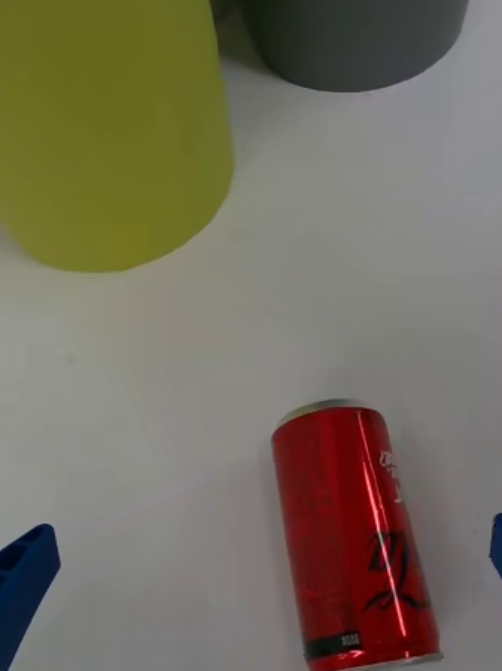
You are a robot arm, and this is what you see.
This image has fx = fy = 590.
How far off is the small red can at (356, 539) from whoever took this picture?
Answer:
~21.7 cm
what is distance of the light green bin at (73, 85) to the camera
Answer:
~25.3 cm
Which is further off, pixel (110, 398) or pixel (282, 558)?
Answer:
pixel (110, 398)
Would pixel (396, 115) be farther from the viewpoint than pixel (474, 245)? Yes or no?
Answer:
yes
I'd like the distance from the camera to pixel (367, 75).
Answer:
~39.5 cm
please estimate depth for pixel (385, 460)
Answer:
~24.0 cm
